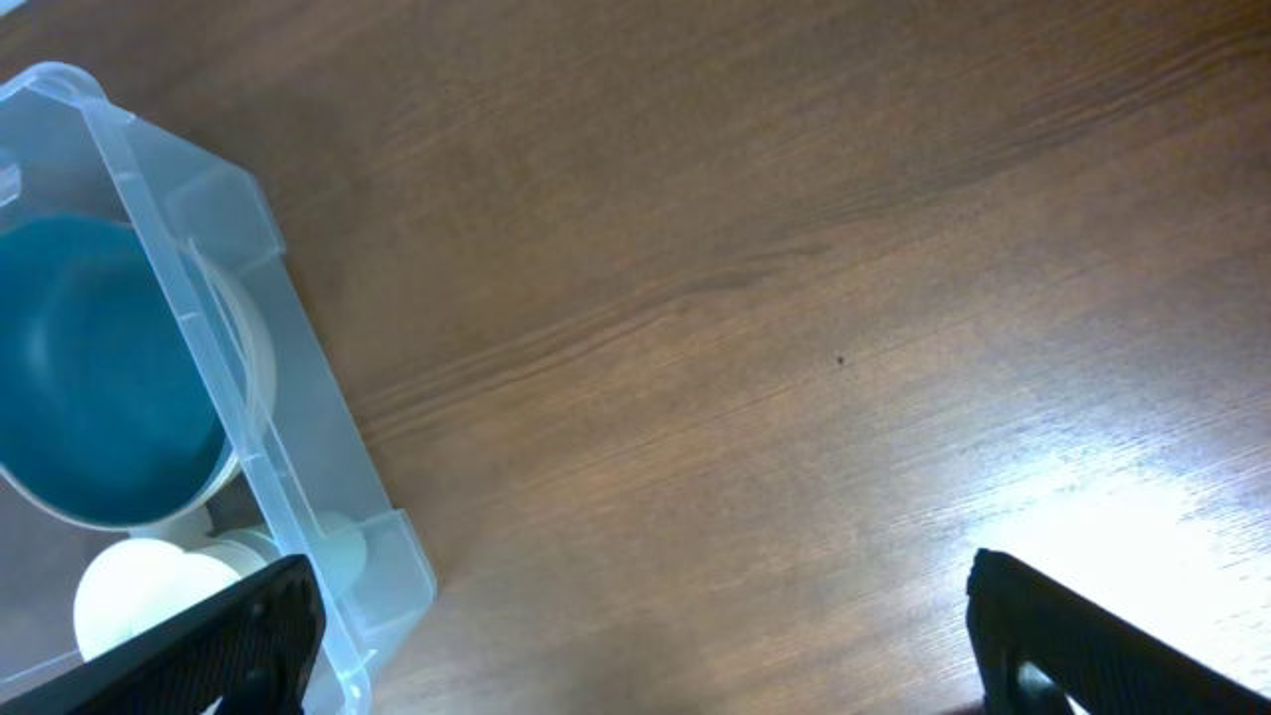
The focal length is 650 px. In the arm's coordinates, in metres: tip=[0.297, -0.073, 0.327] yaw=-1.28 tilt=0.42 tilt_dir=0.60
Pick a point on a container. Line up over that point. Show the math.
Container: pixel (227, 245)
Spot straight below the gripper: (700, 395)
Error right in the picture ≈ -0.306 m
Error up in the picture ≈ 0.096 m
Picture right, in the arm's axes = (cos(yaw), sin(yaw)) = (cos(-1.28), sin(-1.28)) = (0.287, -0.958)
Picture up, in the arm's axes = (-sin(yaw), cos(yaw)) = (0.958, 0.287)
Move = error right * picture right + error up * picture up = -0.306 * (0.287, -0.958) + 0.096 * (0.958, 0.287) = (0.004, 0.321) m
Target = tip + move = (0.297, -0.073) + (0.004, 0.321) = (0.301, 0.248) m
Length of the move = sqrt(0.004^2 + 0.321^2) = 0.321 m
Lined up before moving (within 0.02 m)? 0.321 >= 0.02, so no
